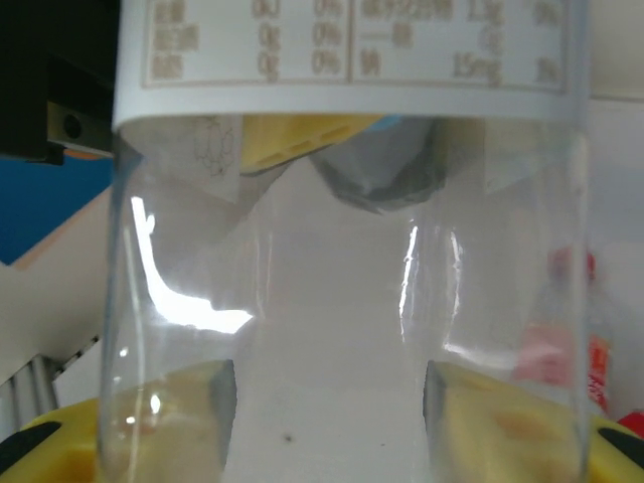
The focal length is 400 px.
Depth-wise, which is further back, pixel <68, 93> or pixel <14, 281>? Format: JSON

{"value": "pixel <14, 281>"}

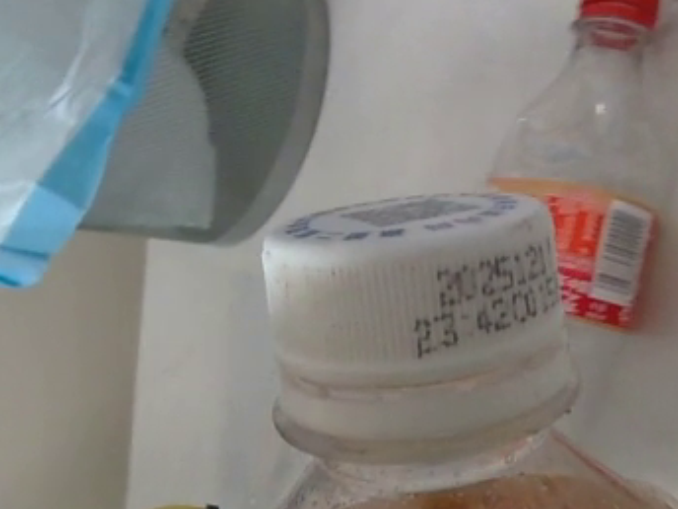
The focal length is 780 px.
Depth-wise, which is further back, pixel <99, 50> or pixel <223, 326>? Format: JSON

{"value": "pixel <223, 326>"}

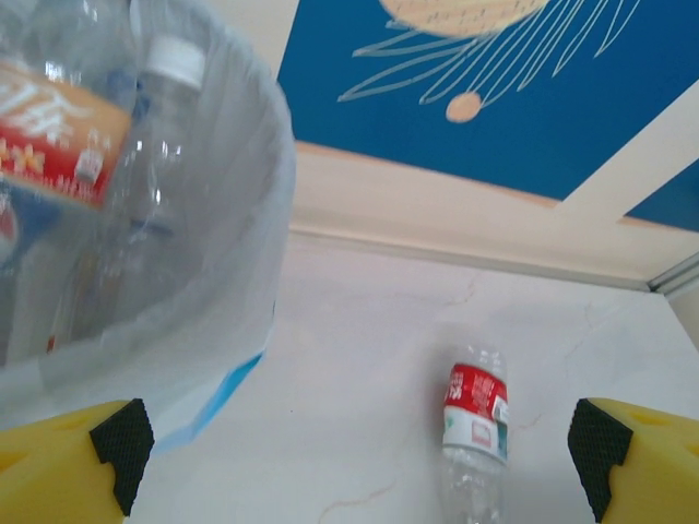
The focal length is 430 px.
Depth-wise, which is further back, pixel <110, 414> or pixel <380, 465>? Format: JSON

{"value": "pixel <380, 465>"}

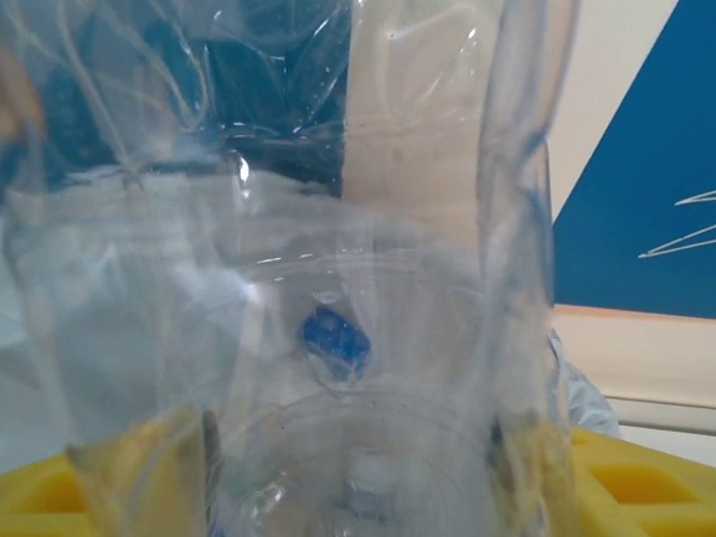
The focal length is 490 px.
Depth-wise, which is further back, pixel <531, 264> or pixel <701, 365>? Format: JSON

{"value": "pixel <701, 365>"}

